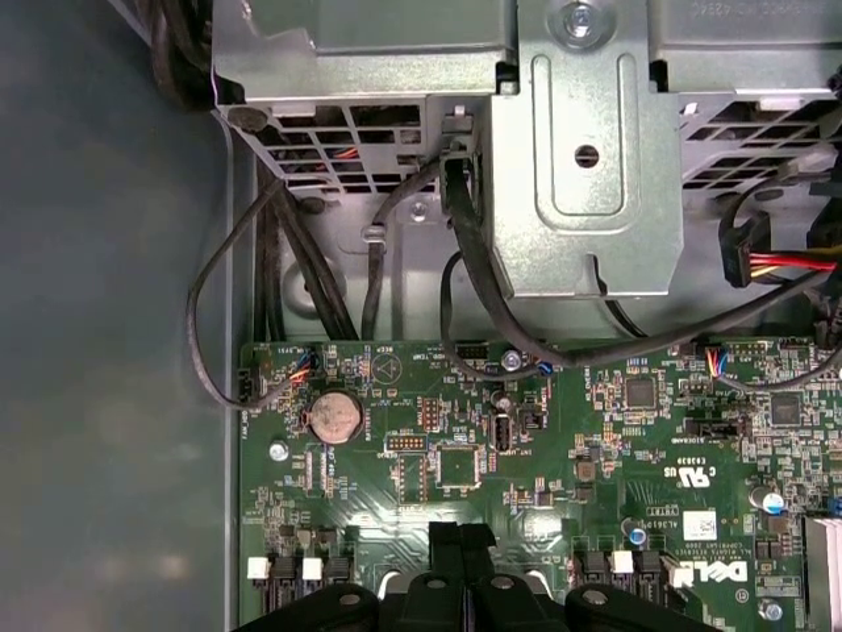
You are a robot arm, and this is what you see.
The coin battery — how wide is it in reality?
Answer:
0.9 inches.
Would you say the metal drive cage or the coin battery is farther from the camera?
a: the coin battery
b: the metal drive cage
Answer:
a
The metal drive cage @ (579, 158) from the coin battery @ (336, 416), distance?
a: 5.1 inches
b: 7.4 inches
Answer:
a
